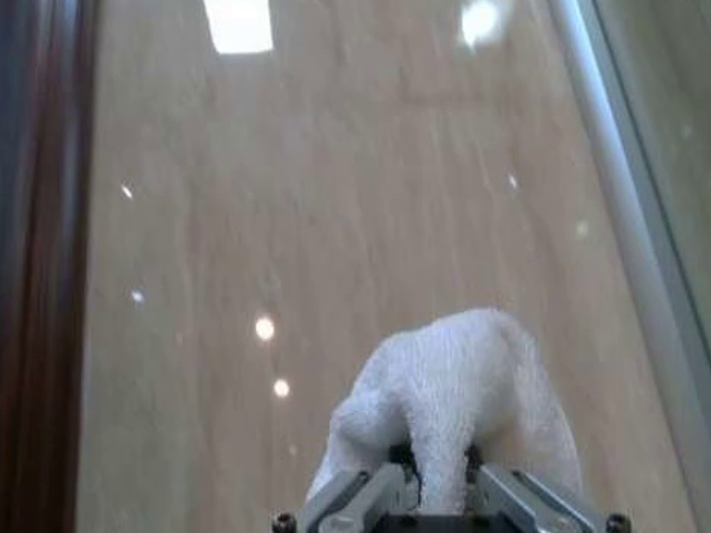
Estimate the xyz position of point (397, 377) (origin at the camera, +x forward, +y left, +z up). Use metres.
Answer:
(0.197, -0.018, -0.033)

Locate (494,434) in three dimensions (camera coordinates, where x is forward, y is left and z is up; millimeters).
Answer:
(189, -55, -50)

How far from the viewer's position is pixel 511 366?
0.197 meters

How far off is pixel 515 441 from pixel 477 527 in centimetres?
6.1

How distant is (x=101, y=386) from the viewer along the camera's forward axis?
592mm

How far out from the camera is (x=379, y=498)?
0.149 meters

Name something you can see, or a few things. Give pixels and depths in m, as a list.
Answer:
- cloth [443, 405]: 0.184 m

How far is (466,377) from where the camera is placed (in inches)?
7.43

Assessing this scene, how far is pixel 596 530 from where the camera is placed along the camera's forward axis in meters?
0.124

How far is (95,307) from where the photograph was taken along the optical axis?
623mm

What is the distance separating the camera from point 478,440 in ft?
0.609

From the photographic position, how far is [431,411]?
18.4 cm

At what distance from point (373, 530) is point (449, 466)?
0.136ft
